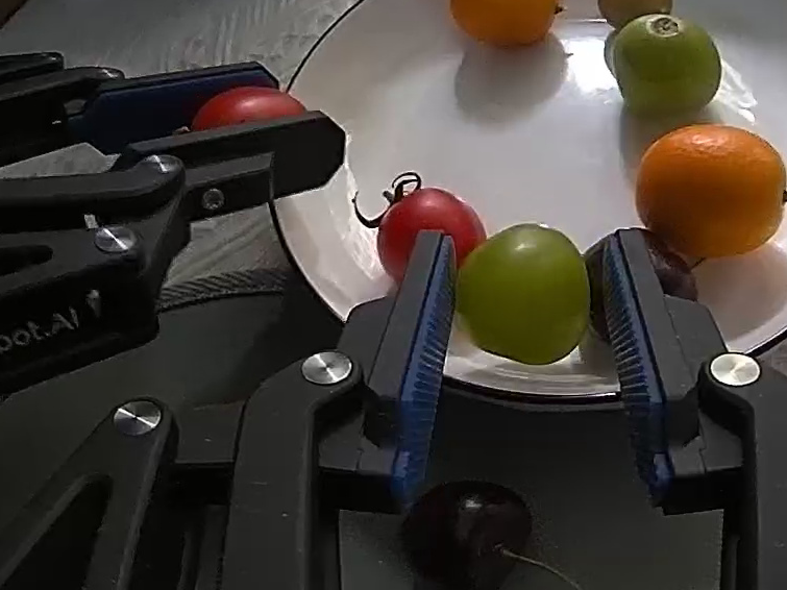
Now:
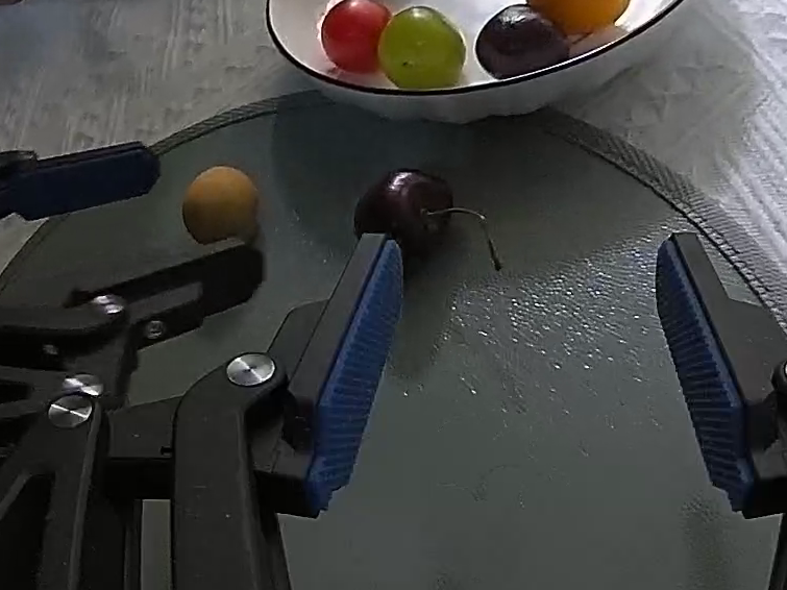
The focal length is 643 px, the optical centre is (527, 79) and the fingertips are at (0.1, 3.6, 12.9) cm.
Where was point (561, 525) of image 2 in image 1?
out of view
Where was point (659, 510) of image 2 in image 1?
out of view
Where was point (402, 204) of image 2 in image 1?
[473, 547]
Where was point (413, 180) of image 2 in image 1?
[484, 511]
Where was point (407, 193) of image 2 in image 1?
[479, 534]
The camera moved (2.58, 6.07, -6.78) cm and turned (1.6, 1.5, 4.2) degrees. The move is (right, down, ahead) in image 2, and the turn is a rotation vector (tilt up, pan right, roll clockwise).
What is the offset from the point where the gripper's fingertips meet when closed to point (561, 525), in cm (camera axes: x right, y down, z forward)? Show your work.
In image 1: out of view, so can't triangulate
Estimated depth ≈ 11.7 cm
Right of the camera ≈ 0.7 cm
Down from the camera ≈ 9.9 cm
From the fingertips = (right, down, depth) - fingertips = (0.7, 9.9, 11.7) - (0.1, 3.6, 12.9) = (0.6, 6.3, -1.2) cm
Would the fingertips close on that exact spot? no
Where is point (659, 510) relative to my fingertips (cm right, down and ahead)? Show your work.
In image 1: out of view, so can't triangulate
Estimated depth ≈ 11.6 cm
Right of the camera ≈ 2.9 cm
Down from the camera ≈ 9.5 cm
From the fingertips = (right, down, depth) - fingertips = (2.9, 9.5, 11.6) - (0.1, 3.6, 12.9) = (2.8, 5.9, -1.3) cm
Would the fingertips close on that exact spot? no
